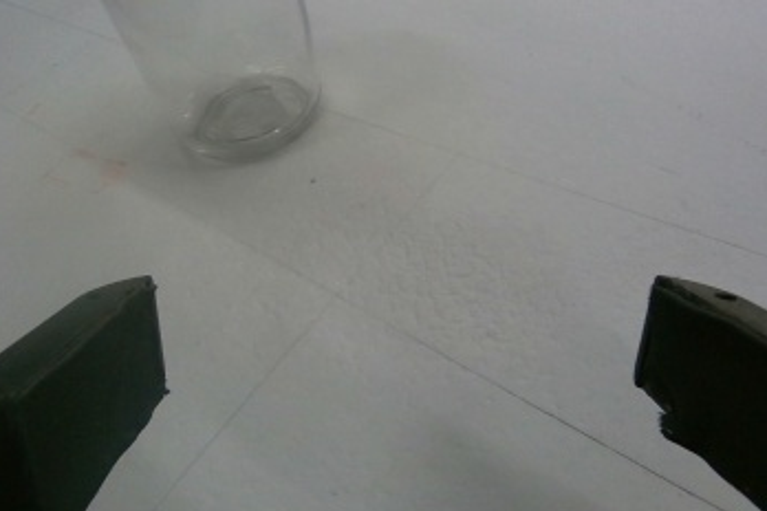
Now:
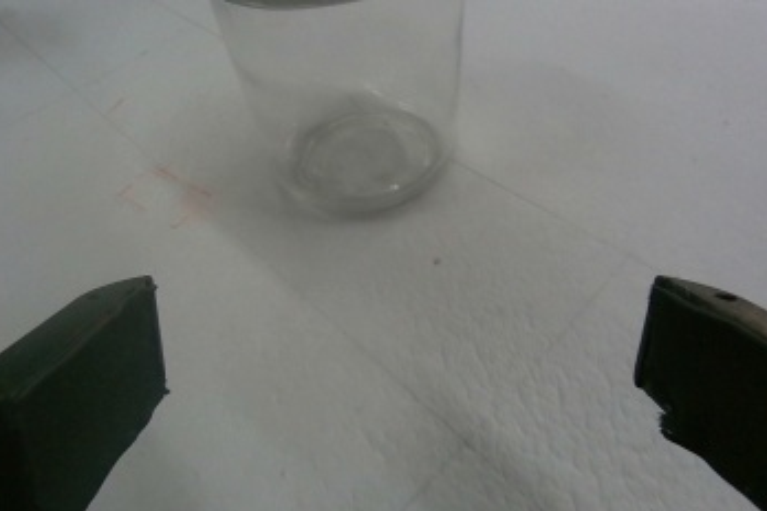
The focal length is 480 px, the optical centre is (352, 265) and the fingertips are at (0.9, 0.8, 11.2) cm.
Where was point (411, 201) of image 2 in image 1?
[291, 142]
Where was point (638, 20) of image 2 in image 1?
out of view
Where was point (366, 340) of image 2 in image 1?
[260, 243]
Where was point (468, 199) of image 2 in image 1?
[335, 133]
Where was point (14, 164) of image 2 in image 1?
out of view
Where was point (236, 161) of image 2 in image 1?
[146, 136]
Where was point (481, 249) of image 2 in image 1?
[346, 167]
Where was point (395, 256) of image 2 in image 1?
[280, 182]
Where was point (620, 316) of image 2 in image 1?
[452, 195]
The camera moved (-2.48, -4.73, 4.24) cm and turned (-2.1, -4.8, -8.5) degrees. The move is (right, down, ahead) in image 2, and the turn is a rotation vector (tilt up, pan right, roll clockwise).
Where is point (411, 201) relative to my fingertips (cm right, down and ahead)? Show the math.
Match in image 1: (291, 142)
Lens distortion: small
With the camera's turn undone = (291, 142) rotated by (2.1, 4.8, 8.5) degrees = (351, 119)
Disparity in y = 119 - 201 = -82 px
Pixels from centre = 119 - 265 = -146 px
Depth = (focal length * move down - pixels from centre * move ahead) / disparity = (480 * (-4.73) - (-146) * 4.24) / (-82) = (-2270.4 - (-619.04)) / (-82) = -1651.36 / (-82) = 20.1 cm
Right of the camera = (x - centre x) * depth / focal length = (411 - 352) * 20.1 / 480 = 2.5 cm
Down from the camera = (y - centre y) * depth / focal length = (201 - 265) * 20.1 / 480 = -2.7 cm
Offset = (right, down, depth) - fingertips = (2.5, -2.7, 20.1) - (0.9, 0.8, 11.2) = (1.6, -3.5, 8.9) cm
Between the fingers? no
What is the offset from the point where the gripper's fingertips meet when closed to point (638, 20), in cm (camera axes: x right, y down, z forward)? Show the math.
Match in image 1: out of view, so can't triangulate
Depth: about 25.9 cm
Right of the camera: about 15.6 cm
Down from the camera: about -13.4 cm
Offset = (right, down, depth) - fingertips = (15.6, -13.4, 25.9) - (0.9, 0.8, 11.2) = (14.7, -14.2, 14.7) cm
Between the fingers? no
